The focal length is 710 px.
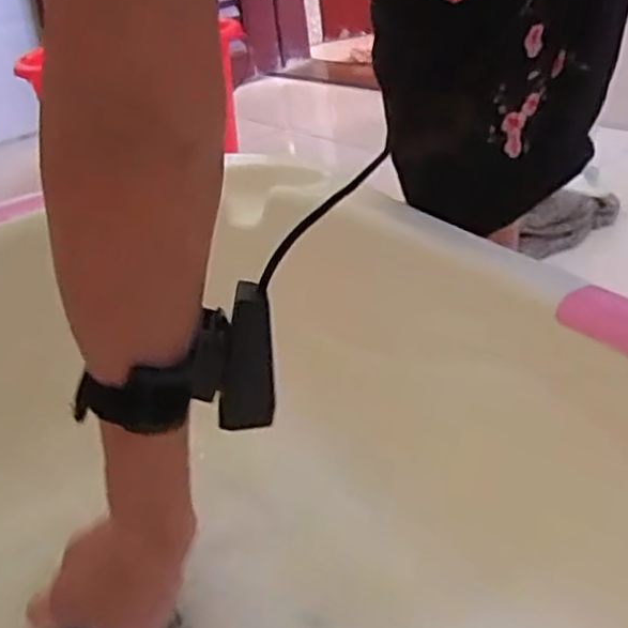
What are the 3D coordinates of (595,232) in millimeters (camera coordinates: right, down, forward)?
(346, -111, 940)

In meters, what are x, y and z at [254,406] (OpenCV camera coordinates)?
(-0.033, 0.044, 0.382)

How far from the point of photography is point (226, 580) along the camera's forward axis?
50.9 cm

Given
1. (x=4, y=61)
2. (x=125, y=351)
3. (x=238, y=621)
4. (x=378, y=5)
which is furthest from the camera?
(x=4, y=61)

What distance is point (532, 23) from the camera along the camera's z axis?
0.407 m

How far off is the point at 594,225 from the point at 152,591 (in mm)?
717

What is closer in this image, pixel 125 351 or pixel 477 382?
pixel 125 351

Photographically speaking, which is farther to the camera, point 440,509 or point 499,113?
point 440,509

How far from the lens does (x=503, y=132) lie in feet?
1.474

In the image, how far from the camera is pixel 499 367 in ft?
1.708

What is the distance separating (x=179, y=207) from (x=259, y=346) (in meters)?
0.102

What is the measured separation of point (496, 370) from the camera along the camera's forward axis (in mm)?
521

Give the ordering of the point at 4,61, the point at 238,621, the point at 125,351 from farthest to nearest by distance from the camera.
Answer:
the point at 4,61, the point at 238,621, the point at 125,351

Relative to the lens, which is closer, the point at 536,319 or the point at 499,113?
the point at 499,113

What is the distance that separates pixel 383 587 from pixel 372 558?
0.017 m

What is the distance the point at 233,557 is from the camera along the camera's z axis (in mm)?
516

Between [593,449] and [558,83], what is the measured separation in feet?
0.738

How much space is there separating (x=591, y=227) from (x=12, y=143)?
1.288 meters

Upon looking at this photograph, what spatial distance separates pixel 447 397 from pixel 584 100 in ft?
0.718

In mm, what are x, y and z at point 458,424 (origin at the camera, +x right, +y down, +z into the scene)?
(93, 67, 522)

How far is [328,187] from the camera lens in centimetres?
58.5

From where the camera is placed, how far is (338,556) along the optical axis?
512 mm

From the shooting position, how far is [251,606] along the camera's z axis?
504mm
